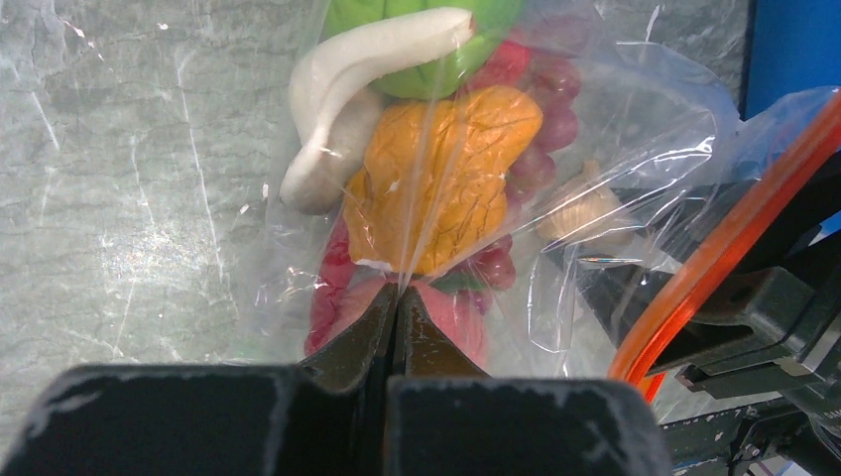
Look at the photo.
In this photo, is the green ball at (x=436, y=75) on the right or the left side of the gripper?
Right.
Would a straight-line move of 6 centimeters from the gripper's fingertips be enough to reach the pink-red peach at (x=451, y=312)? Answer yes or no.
Yes.
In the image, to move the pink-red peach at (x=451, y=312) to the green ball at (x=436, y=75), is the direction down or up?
Up.
